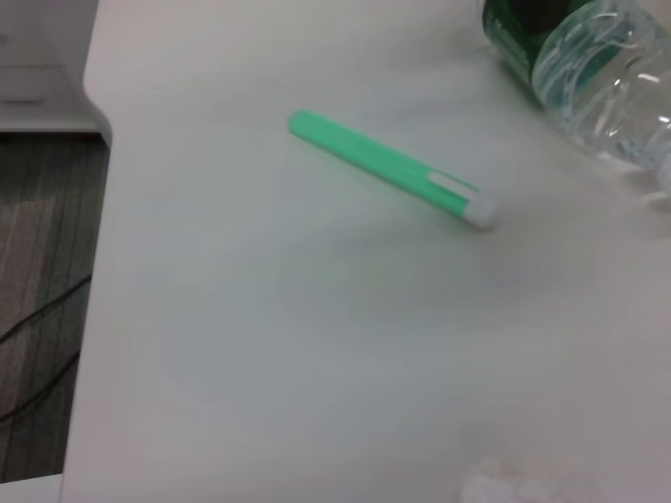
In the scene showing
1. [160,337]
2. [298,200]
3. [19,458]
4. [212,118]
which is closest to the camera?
[160,337]

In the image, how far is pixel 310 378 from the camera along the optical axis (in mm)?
259

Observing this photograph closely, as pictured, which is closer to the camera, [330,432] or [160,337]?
[330,432]

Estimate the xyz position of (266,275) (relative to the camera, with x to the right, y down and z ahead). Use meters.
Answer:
(-0.035, 0.010, 0.292)

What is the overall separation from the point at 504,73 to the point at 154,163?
0.200m

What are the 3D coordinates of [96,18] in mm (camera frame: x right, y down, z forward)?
(-166, -159, 434)

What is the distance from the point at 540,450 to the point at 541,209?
0.379ft

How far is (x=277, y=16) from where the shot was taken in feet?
1.359

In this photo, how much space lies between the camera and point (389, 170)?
313 mm

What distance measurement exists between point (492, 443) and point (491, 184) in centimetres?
12.9

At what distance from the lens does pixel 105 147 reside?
4.817 feet

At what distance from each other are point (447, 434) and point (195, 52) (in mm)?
283

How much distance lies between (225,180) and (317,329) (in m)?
0.104

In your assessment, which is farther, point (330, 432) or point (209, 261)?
point (209, 261)

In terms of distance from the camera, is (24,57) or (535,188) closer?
(535,188)

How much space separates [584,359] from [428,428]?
2.68 inches

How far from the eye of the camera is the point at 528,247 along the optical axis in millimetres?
287

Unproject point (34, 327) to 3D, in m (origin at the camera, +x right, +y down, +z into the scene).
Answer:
(-0.576, 0.140, 1.199)

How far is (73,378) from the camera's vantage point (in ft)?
3.713

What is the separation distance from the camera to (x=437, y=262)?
0.941 feet

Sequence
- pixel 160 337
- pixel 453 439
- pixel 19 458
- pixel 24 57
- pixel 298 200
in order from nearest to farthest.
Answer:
1. pixel 453 439
2. pixel 160 337
3. pixel 298 200
4. pixel 19 458
5. pixel 24 57

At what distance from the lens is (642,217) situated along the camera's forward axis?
290mm

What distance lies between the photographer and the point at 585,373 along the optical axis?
0.248m
